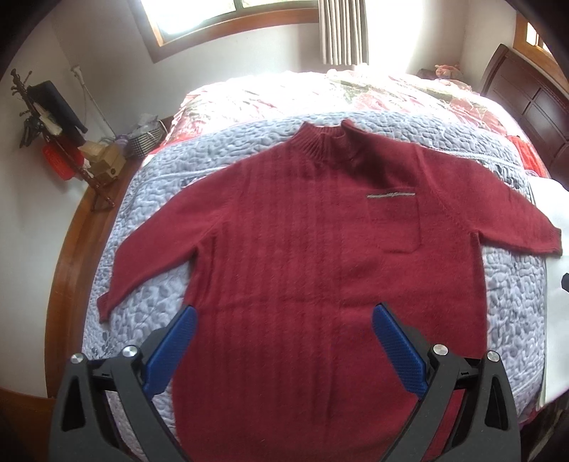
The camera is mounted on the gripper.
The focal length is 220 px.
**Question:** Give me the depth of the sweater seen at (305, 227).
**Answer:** 12.5 in

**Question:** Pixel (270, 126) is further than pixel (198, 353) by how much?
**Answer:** 6.7 in

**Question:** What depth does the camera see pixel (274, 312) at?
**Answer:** 10.5 in

